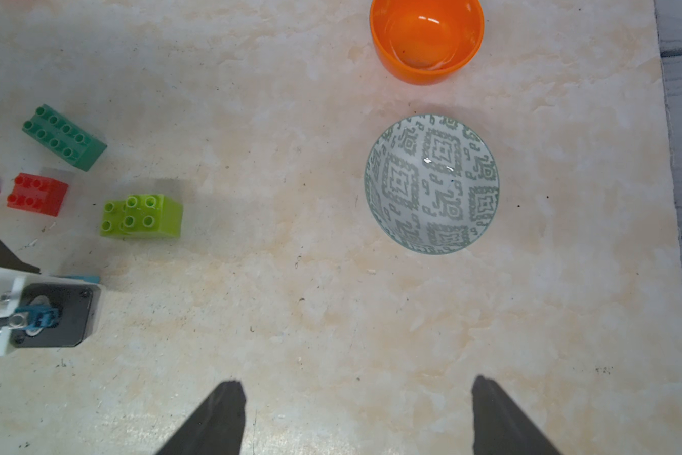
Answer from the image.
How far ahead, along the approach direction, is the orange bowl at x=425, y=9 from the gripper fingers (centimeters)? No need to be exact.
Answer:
36
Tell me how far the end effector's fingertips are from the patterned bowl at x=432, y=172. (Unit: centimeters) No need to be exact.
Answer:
26
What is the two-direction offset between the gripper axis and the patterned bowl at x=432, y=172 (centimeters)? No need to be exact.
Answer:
right: 7; down: 5
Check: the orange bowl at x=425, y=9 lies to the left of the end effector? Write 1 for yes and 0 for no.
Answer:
0
